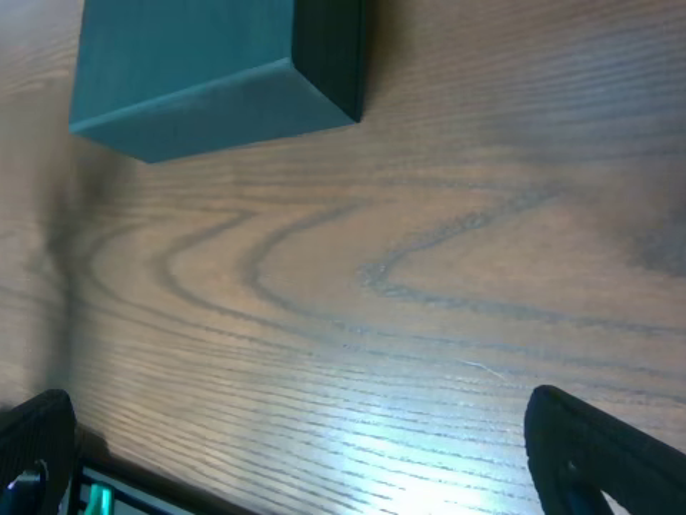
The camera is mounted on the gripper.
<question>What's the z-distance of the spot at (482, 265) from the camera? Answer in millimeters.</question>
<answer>About 253 mm.</answer>
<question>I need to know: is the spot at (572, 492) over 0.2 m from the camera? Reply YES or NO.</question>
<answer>NO.</answer>
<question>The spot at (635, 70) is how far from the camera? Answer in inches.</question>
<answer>About 9.2 in.</answer>
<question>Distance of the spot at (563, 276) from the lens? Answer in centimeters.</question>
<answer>About 23.5 cm.</answer>
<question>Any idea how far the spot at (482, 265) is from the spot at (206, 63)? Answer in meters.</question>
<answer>About 0.190 m.</answer>
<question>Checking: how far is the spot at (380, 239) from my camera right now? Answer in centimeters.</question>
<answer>About 28.3 cm.</answer>
